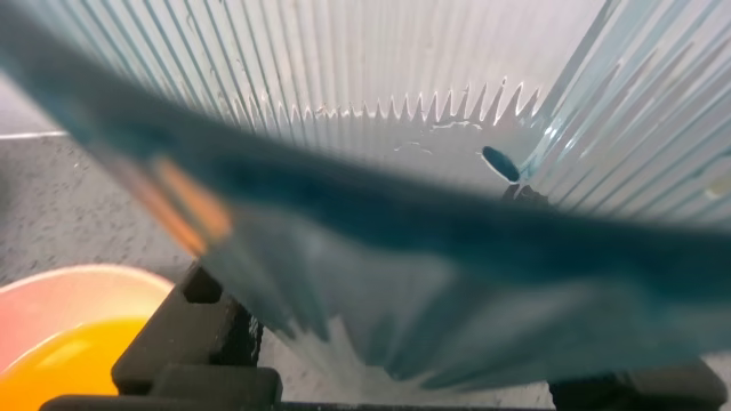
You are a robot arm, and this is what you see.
Straight-line distance, the spot at pixel column 90, row 262 to the bowl at column 69, row 298: 9.2 centimetres.
The spot at pixel column 115, row 242 lies at a distance from the spot at pixel column 134, row 266 of about 2.7 centimetres.
The distance from the camera to the bowl at column 69, row 298 is 18.3 centimetres.
The camera's distance to the spot at pixel column 102, row 308 comes out to 19.1 centimetres.
In the real scene, the spot at pixel column 102, row 308 and the spot at pixel column 96, row 196 are separated by 14.5 centimetres, point to point.
In camera coordinates, the spot at pixel column 90, row 262 has a depth of 26.2 centimetres.
From where the picture was taken, the spot at pixel column 123, row 281 is about 18.0 centimetres away.
The distance separating the spot at pixel column 123, row 281 and the spot at pixel column 58, row 351 is roughly 6.1 centimetres.
